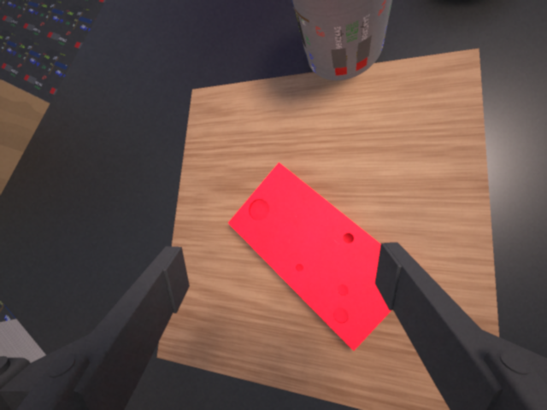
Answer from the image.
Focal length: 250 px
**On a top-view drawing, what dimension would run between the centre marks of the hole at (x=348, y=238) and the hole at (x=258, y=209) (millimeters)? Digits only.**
105

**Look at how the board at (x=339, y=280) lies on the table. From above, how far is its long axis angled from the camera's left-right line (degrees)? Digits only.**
43

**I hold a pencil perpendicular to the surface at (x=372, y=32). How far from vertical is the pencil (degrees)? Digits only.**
88

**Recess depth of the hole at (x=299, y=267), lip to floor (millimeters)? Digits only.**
4

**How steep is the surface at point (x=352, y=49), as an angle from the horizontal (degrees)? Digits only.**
88

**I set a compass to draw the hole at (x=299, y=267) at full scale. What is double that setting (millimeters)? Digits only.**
8

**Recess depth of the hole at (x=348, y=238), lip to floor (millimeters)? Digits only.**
10

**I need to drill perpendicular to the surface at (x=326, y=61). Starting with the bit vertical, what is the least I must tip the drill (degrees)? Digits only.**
88

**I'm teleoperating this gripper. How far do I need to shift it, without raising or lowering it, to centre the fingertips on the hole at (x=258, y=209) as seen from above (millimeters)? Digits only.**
89

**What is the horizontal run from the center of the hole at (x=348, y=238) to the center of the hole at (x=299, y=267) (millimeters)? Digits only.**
60

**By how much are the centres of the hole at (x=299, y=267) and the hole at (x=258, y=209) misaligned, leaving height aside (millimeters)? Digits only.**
81

